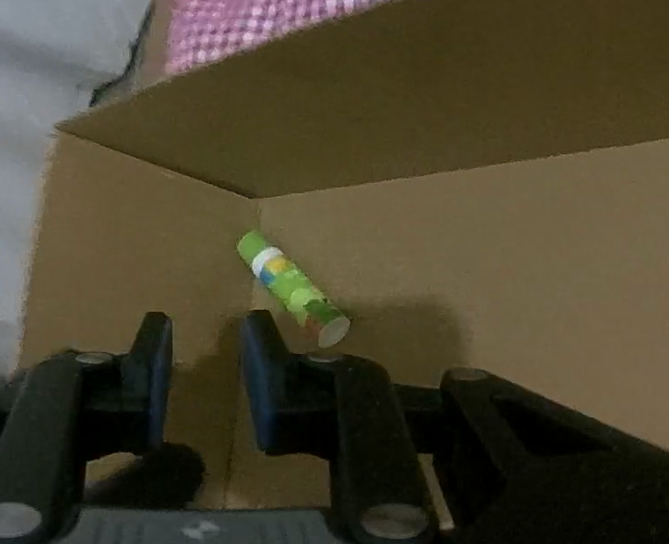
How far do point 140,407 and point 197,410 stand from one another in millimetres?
224

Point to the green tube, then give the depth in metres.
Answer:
[291, 290], 0.303 metres

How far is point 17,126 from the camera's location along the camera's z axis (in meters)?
1.054

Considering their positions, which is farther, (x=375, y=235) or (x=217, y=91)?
(x=375, y=235)

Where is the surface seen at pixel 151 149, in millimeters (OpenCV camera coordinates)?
(-76, -51, 267)

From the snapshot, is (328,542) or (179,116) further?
(179,116)

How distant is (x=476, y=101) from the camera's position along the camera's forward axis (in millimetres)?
215

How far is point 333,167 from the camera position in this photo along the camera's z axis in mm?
283

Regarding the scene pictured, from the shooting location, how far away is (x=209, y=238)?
30.7cm

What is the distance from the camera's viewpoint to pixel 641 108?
7.95 inches

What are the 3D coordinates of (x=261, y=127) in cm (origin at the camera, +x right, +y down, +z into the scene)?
(-2.7, -5.5, 24.7)

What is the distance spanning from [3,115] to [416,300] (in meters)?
1.013

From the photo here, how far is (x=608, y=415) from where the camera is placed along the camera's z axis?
0.714 ft

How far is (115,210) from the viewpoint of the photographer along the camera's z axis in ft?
0.885

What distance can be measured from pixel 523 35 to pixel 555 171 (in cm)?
8.2

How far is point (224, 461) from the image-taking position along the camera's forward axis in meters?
0.319

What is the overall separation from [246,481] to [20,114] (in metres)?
0.979

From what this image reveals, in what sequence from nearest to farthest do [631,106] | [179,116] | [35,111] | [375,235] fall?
[631,106]
[179,116]
[375,235]
[35,111]
